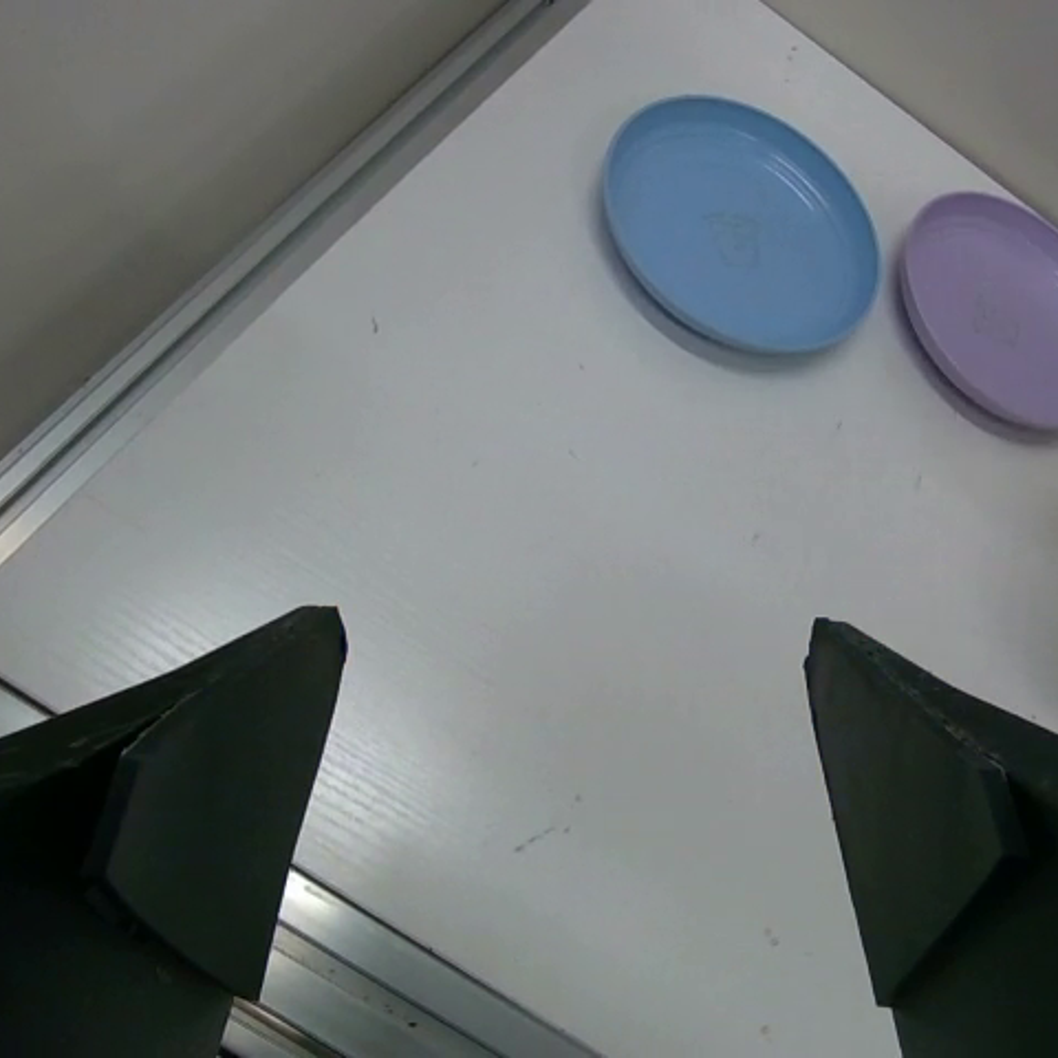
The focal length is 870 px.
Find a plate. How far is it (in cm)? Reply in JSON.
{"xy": [739, 225], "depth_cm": 57.5}
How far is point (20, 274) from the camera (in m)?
0.37
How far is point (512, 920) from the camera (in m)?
0.38
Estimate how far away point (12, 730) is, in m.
0.35
